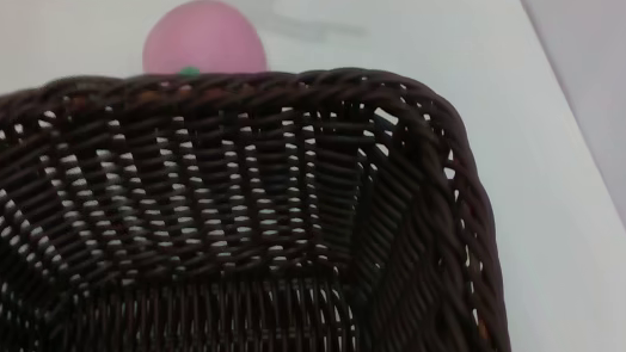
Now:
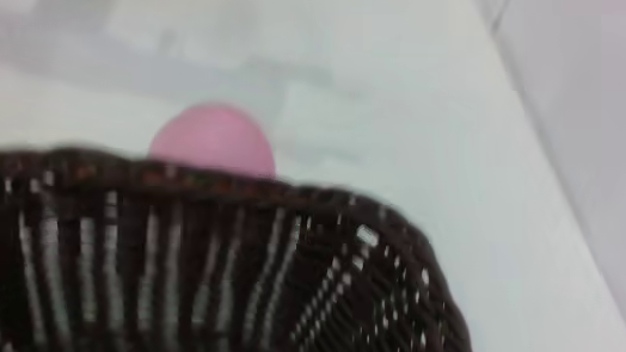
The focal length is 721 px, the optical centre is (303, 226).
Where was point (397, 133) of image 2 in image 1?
[392, 5]
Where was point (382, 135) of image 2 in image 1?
[377, 9]
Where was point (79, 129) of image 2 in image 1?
[77, 32]
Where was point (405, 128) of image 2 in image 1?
out of view
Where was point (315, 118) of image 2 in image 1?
out of view
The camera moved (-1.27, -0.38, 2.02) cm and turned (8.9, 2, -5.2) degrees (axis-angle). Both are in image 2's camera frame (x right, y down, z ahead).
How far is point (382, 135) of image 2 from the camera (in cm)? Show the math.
Match in image 1: (377, 9)
Lens distortion: small
With the camera's turn undone = (377, 9) rotated by (-8.9, -2, 5.2) degrees = (363, 133)
Disparity in x = 363 - 382 = -19 px
Pixels from centre = 363 - 303 = 60 px
Depth = (focal length · move right - pixels from centre · move ahead) / disparity = (721 · (-1.27) - 60 · 2.02) / (-19) = (-915.67 - 121.2) / (-19) = -1036.87 / (-19) = 54.6 cm
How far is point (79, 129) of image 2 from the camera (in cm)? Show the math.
Match in image 1: (77, 32)
Lens distortion: small
With the camera's turn undone = (77, 32) rotated by (-8.9, -2, 5.2) degrees = (70, 126)
Disparity in x = 70 - 79 = -9 px, too small to triangulate
Estimated depth ≈ 48.9 cm
